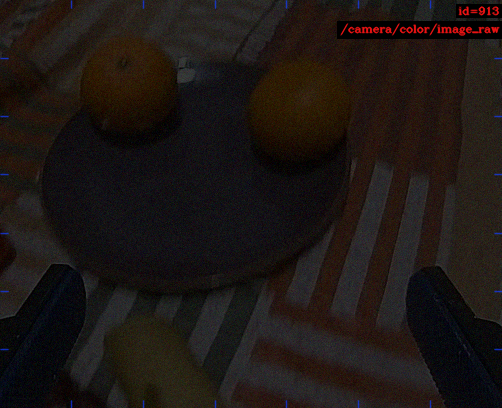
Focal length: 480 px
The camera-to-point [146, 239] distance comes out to 266 mm.
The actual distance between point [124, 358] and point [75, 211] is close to 113 mm.
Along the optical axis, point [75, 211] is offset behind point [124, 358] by 80 mm.
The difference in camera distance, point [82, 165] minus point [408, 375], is 87 mm.
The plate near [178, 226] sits 272 mm from the camera.
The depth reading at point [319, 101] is 267 mm.
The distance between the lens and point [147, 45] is 301 mm.
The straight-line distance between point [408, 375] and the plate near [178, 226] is 149 mm.
